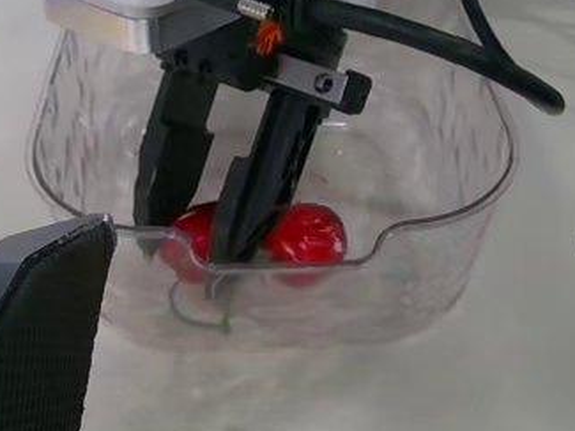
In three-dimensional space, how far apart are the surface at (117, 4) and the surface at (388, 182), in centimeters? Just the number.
17.0
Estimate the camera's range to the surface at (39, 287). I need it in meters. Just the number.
0.075
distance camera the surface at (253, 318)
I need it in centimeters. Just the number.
24.5
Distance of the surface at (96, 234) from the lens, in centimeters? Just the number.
9.4
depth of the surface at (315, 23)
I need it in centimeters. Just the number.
16.2
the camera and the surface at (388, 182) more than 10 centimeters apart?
yes
